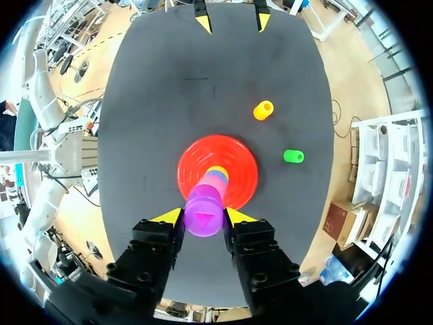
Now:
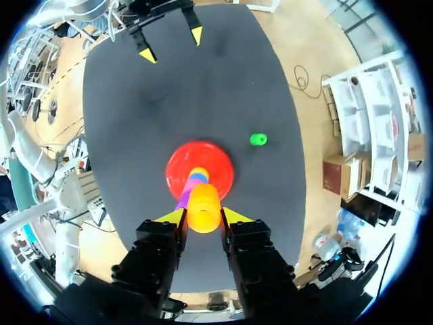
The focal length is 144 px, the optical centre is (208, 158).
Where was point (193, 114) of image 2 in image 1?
[231, 107]
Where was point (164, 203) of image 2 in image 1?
[167, 194]
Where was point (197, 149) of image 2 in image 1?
[223, 146]
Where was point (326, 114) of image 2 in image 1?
[347, 157]
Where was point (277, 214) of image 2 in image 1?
[283, 244]
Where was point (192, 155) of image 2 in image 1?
[216, 150]
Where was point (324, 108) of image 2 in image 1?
[347, 150]
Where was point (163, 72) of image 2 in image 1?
[210, 54]
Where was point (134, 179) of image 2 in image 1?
[140, 157]
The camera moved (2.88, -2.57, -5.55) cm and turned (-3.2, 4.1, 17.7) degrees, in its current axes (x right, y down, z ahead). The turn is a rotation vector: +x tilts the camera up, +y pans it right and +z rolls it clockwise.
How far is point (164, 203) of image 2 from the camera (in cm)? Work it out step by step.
In image 1: (167, 194)
Lens distortion: small
With the camera's turn undone = (167, 194) rotated by (3.2, -4.1, -17.7) degrees = (168, 199)
Disparity in x = 168 - 164 = 4 px, too small to triangulate
Estimated depth ~ 38.5 cm
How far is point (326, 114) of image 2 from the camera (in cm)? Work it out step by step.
In image 1: (347, 157)
Lens distortion: too large to triangulate
Estimated depth ~ 104.4 cm
